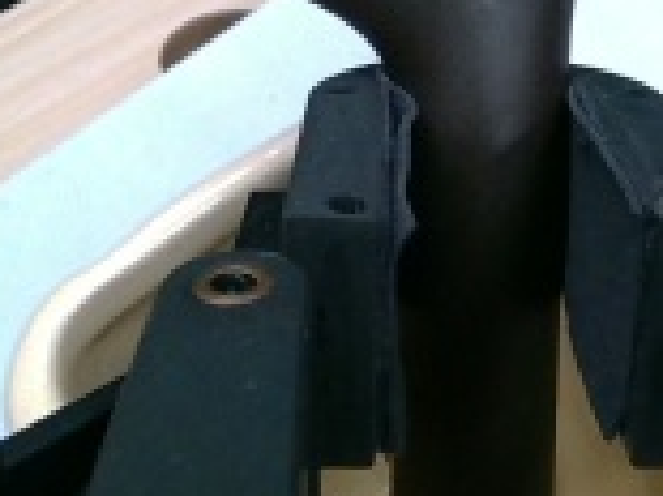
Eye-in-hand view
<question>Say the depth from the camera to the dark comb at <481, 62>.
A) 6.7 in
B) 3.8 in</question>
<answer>B</answer>
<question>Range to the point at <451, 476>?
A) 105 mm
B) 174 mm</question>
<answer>A</answer>
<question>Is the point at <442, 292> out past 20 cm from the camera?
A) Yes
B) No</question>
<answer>B</answer>
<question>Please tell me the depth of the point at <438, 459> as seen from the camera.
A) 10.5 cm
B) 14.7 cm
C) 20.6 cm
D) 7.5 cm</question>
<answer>A</answer>
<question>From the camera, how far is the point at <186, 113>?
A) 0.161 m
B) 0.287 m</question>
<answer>B</answer>
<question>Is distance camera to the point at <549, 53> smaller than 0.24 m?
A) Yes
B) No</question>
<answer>A</answer>
